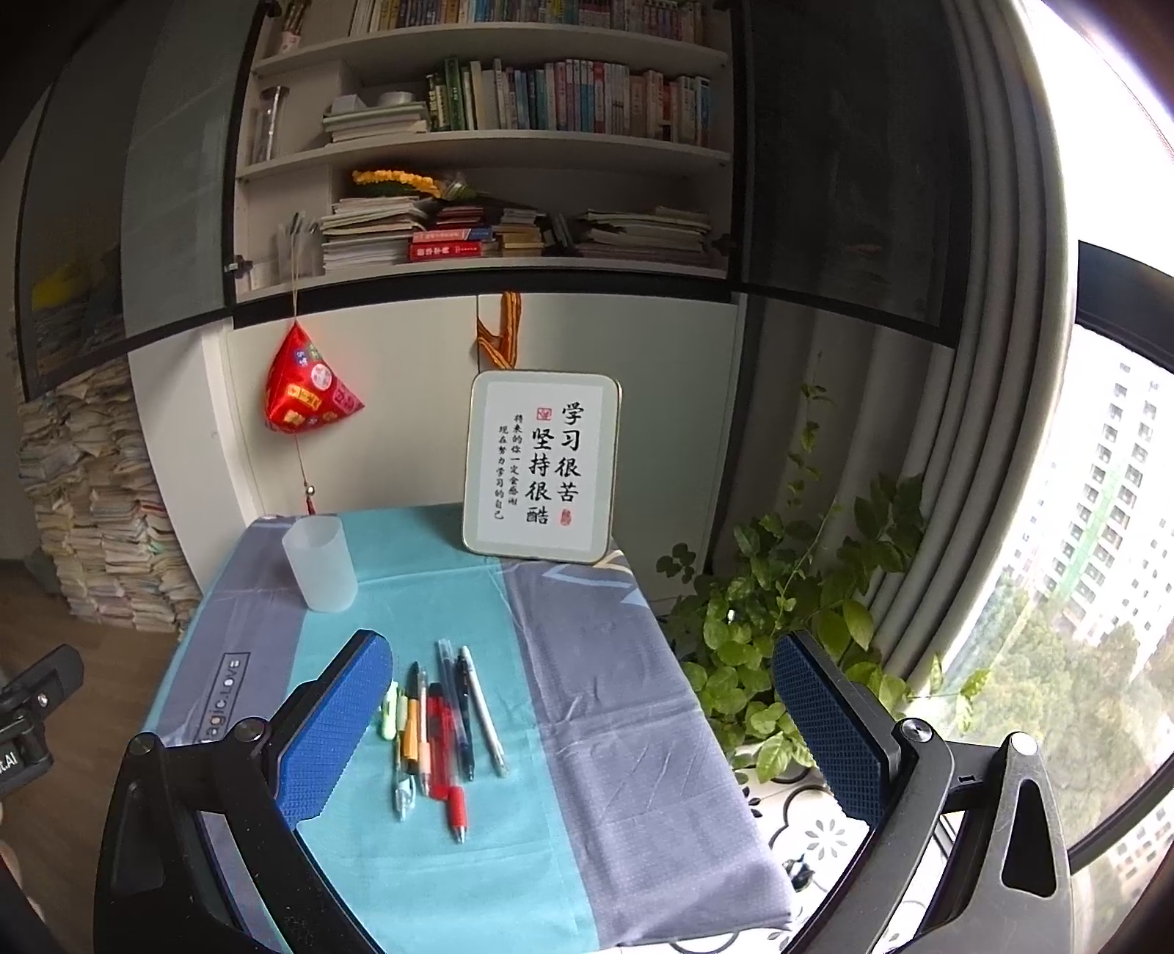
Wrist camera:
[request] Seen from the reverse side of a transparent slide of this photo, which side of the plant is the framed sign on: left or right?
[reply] right
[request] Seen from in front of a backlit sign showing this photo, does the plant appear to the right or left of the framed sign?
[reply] right
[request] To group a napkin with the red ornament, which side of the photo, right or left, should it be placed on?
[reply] left
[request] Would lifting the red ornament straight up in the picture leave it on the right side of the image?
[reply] no
